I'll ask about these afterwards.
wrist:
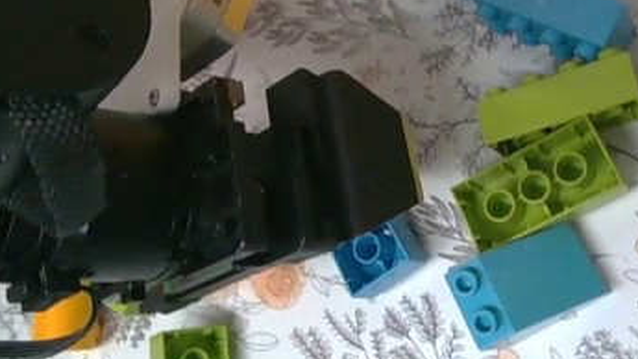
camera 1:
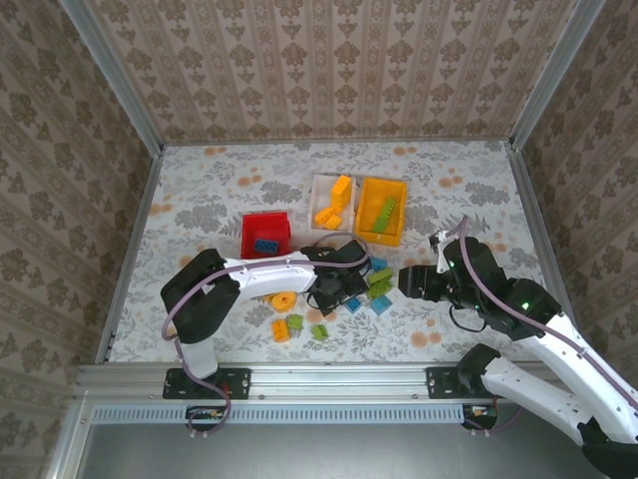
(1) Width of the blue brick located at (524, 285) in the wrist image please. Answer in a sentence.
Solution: The width of the blue brick located at (524, 285) in the wrist image is 0.032 m.
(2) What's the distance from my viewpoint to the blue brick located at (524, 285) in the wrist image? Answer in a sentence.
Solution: The blue brick located at (524, 285) in the wrist image appears at a camera distance of 0.272 m.
